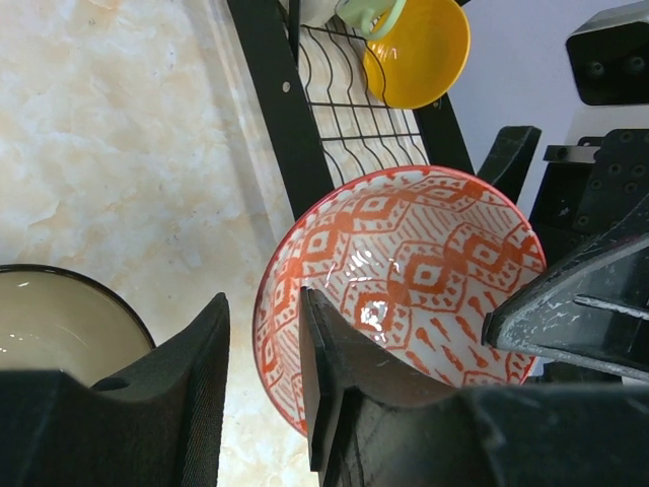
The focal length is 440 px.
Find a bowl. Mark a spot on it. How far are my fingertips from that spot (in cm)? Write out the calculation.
Where the fingertips would meet: pixel (269, 300), depth ≈ 14.9 cm
Bowl: pixel (416, 249), depth ≈ 16.7 cm
Forward = object depth − fingertip depth = 16.7 − 14.9 = 1.8 cm
Right of the fingertips ≈ 5.6 cm
Down from the fingertips ≈ -1.7 cm
Total distance = √(forward² + right² + down²) = √(1.8² + 5.6² + (-1.7)²) = 6.1 cm
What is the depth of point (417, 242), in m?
0.165
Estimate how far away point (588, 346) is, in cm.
16.9
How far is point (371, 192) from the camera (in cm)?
14.7
